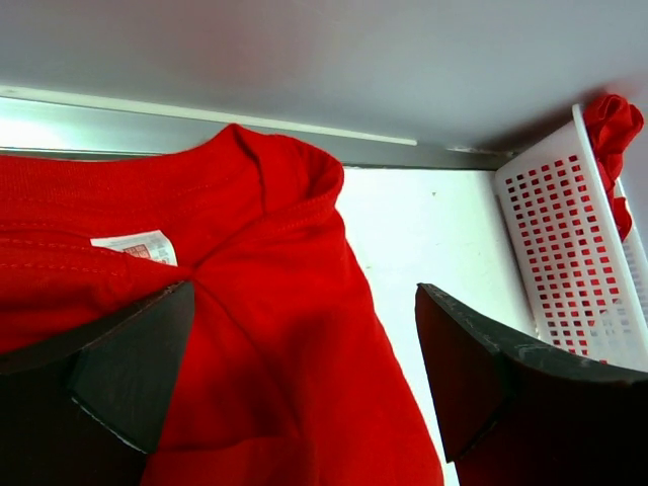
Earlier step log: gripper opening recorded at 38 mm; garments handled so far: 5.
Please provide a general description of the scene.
Two dark gripper jaws are positioned above a red fabric item, which appears to be a garment, lying on a white surface. A perforated basket with more red fabric in it stands at the right. A smooth grey panel runs across the top of the view.
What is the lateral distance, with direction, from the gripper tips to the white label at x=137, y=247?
6.5 cm to the left, approximately.
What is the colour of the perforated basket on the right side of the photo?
White
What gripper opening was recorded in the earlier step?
The recorded gripper opening was 38 mm.
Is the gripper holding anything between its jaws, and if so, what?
The jaws are open, and nothing appears to be gripped between them.
